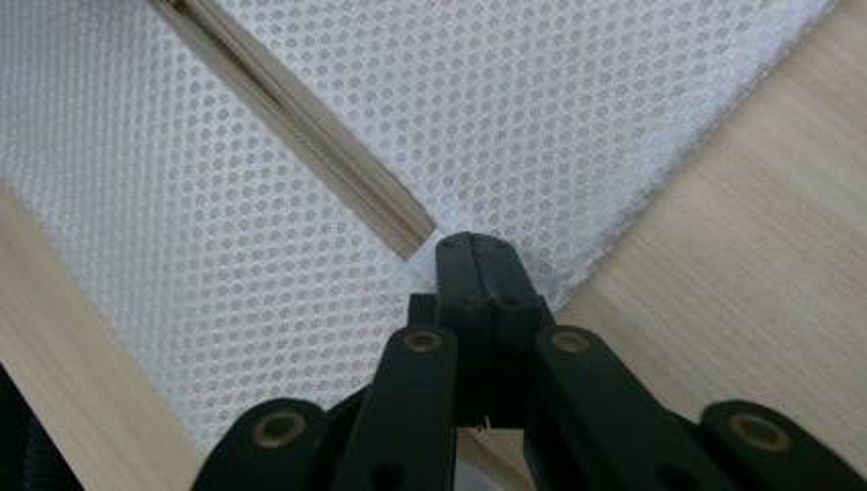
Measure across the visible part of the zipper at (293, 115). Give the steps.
Actual size ≈ 1.4 cm
Edges: (276, 133), (313, 96)
Apparent size = √((313 − 276)² + (133 − 96)²) = 52 px
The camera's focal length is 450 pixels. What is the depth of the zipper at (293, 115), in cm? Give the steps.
Depth = focal length × actual size / apparent size = 450 × 1.4 / 52 = 12.1 cm
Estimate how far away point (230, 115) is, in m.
0.128
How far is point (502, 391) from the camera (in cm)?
7.5
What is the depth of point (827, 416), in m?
0.097
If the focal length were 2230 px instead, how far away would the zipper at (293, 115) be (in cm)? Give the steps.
Depth = focal length × actual size / apparent size = 2230 × 1.4 / 52 = 60.0 cm
